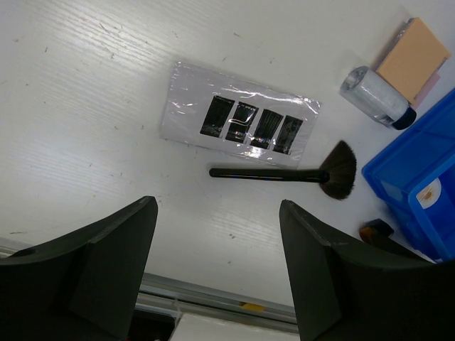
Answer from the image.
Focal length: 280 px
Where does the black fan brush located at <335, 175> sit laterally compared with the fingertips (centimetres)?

For the black fan brush located at <335, 175>: 14.2 cm to the right.

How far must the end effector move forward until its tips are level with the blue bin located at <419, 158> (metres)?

Approx. 0.132 m.

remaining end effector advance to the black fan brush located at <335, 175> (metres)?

Roughly 0.141 m ahead of the tips.

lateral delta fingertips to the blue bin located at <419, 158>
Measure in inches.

Approximately 8.8 in to the right.

